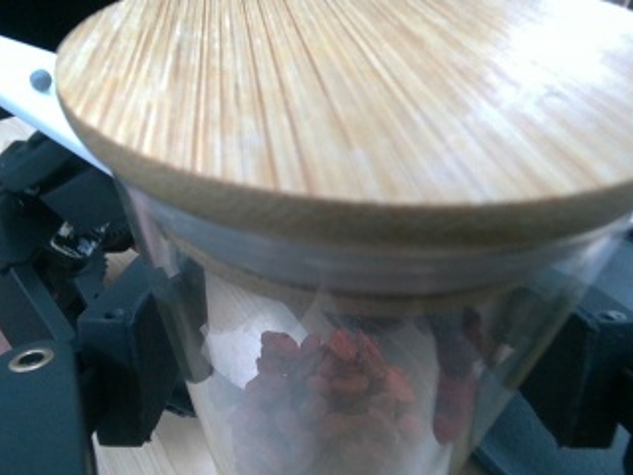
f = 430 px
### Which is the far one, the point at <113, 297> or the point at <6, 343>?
The point at <6, 343>

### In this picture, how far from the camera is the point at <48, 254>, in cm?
15.5cm

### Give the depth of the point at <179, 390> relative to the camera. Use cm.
17.5cm

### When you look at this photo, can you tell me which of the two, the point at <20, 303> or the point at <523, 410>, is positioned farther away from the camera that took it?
The point at <523, 410>

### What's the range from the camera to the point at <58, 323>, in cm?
14.9cm

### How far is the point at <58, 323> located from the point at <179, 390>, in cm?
5.4cm

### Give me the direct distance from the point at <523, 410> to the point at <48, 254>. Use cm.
20.5cm

